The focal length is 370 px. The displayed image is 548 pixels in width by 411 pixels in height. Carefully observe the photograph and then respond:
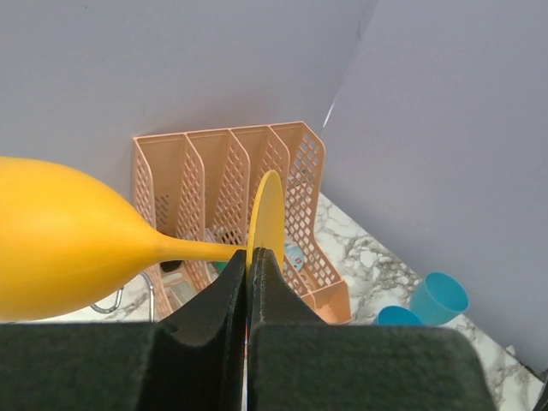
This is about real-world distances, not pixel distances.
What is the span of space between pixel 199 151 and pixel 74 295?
496mm

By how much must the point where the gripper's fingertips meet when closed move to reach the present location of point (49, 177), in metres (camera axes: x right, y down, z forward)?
(-0.092, -0.033, 0.015)

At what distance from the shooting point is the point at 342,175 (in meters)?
1.023

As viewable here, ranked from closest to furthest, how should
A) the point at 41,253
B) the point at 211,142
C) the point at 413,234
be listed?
the point at 41,253 → the point at 211,142 → the point at 413,234

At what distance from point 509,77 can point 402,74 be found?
0.205m

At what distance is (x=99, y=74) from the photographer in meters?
0.461

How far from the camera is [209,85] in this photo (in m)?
0.606

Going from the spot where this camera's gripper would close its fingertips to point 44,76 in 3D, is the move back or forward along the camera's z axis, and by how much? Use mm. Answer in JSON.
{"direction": "forward", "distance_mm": 268}

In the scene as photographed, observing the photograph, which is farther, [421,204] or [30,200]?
[421,204]

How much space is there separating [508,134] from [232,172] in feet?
1.726

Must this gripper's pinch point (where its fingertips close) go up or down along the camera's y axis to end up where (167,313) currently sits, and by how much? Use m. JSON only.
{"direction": "down", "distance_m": 0.160}

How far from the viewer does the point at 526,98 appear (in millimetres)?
663

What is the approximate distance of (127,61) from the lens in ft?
1.557

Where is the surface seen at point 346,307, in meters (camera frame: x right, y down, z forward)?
(0.140, 0.199, 0.718)

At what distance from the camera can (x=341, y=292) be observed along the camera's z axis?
0.723 m

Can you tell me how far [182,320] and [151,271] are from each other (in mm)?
614

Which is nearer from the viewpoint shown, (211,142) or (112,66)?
(112,66)

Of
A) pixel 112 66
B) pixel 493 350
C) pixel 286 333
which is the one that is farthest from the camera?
pixel 493 350

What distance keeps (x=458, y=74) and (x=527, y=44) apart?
120 mm

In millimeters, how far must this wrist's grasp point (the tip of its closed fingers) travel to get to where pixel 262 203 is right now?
22

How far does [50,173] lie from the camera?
0.165 metres

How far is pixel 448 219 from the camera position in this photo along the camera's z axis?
0.849m

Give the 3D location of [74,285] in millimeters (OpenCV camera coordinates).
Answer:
(-86, 34, 157)

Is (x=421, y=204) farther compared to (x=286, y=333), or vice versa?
(x=421, y=204)

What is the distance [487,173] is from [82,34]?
2.447 ft

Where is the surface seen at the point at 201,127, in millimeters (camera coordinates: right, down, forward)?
(-129, -139, 658)

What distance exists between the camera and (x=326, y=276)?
740 mm
